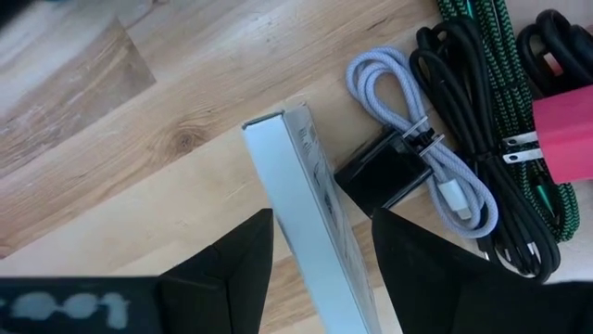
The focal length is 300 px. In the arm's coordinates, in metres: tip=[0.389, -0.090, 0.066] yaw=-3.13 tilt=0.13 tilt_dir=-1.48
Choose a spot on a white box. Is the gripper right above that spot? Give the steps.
White box: at (295, 174)
Spot straight below the gripper: (326, 222)
Error right in the picture: about -0.011 m
Error up in the picture: about 0.021 m
Picture right, in the arm's axes = (cos(yaw), sin(yaw)) = (cos(-3.13), sin(-3.13)) = (-1.000, -0.012)
Picture up, in the arm's axes = (-sin(yaw), cos(yaw)) = (0.012, -1.000)
Move = error right * picture right + error up * picture up = -0.011 * (-1.000, -0.012) + 0.021 * (0.012, -1.000) = (0.011, -0.021) m
Goal = tip + move = (0.389, -0.090) + (0.011, -0.021) = (0.400, -0.111) m
Length of the move = sqrt(0.011^2 + (-0.021)^2) = 0.024 m
Lined up (within 0.02 m)? 0.024 >= 0.02, so no
